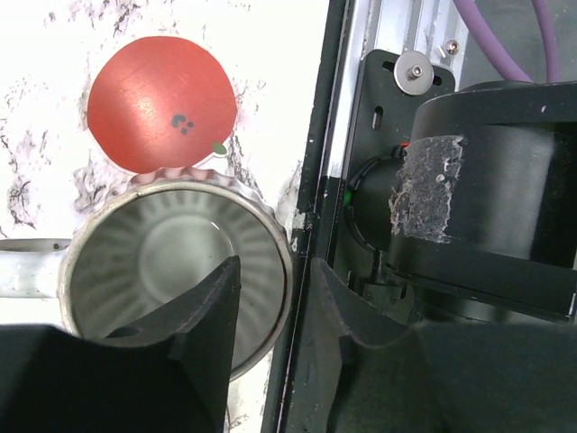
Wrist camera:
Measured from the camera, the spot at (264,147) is 8.9 in away.
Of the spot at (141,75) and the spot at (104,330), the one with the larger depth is the spot at (141,75).
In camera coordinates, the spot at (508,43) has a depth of 10.4 in.
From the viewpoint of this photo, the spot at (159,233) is 7.5 in away.
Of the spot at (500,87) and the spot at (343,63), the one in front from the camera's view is the spot at (500,87).
